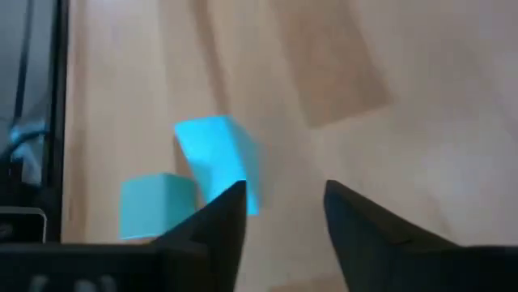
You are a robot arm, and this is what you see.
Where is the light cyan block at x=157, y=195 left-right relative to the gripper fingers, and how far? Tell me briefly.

Should be 65mm to the left.

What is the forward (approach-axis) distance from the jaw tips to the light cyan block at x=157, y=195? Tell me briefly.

22mm or so.

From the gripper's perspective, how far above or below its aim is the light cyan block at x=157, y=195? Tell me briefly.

Around 14mm down, I think.

